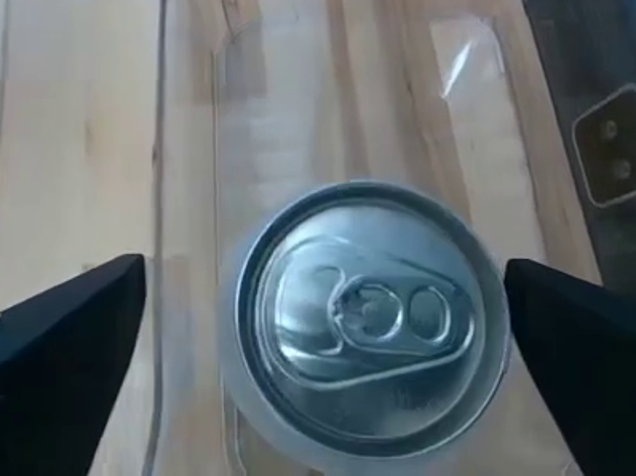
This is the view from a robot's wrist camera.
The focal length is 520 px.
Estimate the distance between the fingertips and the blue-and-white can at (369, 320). 1.2 cm
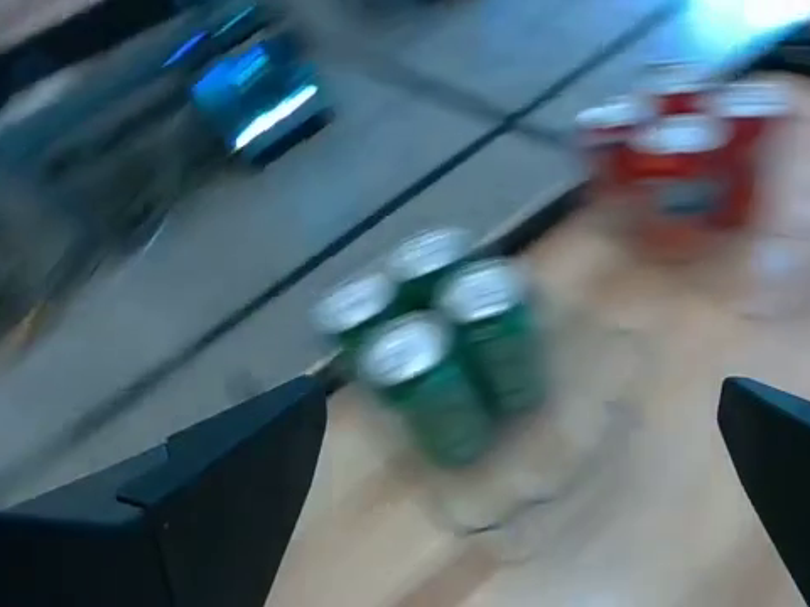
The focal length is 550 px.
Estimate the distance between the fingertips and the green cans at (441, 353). 25.5 cm
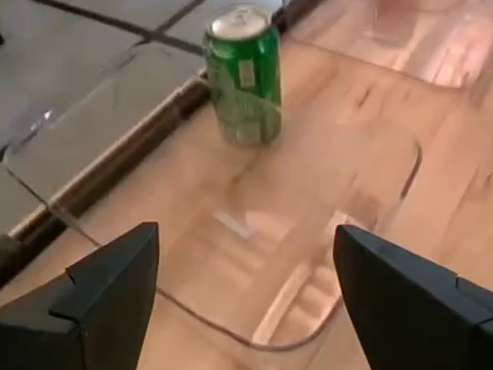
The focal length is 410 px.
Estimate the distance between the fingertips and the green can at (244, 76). 25.3 cm
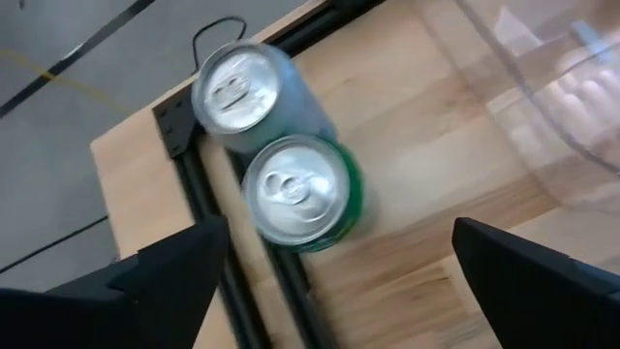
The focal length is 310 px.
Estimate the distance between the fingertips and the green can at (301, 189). 5.4 cm
